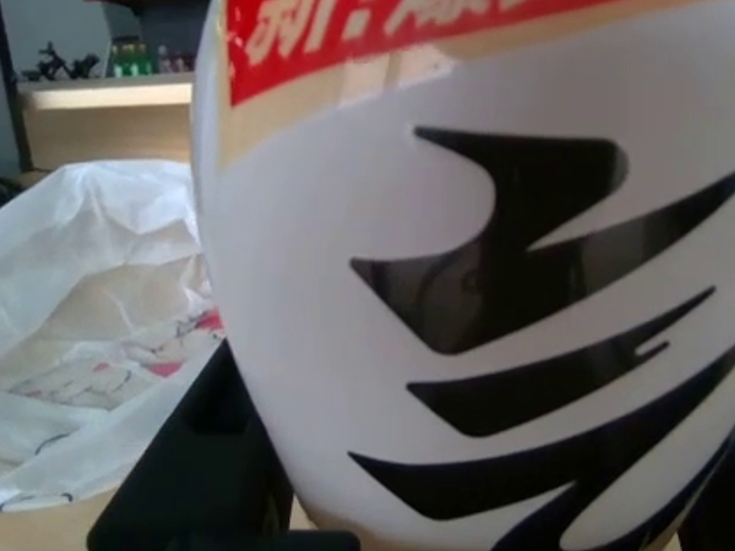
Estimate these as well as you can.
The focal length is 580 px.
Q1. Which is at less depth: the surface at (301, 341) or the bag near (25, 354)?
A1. surface at (301, 341)

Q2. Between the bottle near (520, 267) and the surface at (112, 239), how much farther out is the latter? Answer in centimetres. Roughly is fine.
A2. 49

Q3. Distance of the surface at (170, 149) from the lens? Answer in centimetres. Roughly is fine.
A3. 69

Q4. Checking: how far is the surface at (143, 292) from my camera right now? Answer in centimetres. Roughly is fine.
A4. 55

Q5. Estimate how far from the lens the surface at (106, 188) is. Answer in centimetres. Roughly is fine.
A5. 51

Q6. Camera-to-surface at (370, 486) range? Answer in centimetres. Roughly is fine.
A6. 7

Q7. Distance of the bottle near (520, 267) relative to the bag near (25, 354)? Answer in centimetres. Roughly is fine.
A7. 50

